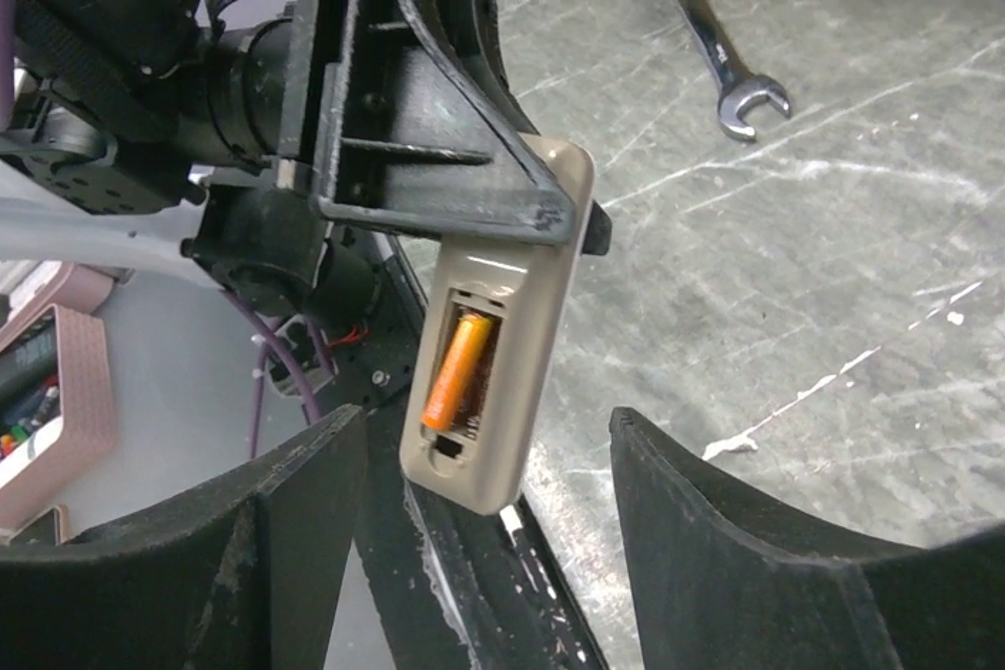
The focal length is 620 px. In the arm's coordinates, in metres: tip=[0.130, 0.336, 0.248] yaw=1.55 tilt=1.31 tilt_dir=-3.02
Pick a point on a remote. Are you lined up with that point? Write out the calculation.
Remote: at (531, 335)
Where the gripper would land, going straight down: (693, 523)
Offset right in the picture ≈ -0.008 m
Offset up in the picture ≈ 0.040 m
Picture right, in the arm's axes = (cos(yaw), sin(yaw)) = (cos(1.55), sin(1.55)) = (0.021, 1.000)
Picture up, in the arm's axes = (-sin(yaw), cos(yaw)) = (-1.000, 0.021)
Move = offset right × picture right + offset up × picture up = -0.008 × (0.021, 1.000) + 0.040 × (-1.000, 0.021) = (-0.040, -0.007) m
New position = tip + move = (0.130, 0.336) + (-0.040, -0.007) = (0.090, 0.329) m
Distance to move = √((-0.040)² + (-0.007)²) = 0.041 m
Lined up (within 0.02 m)? 0.041 ≥ 0.02, so no
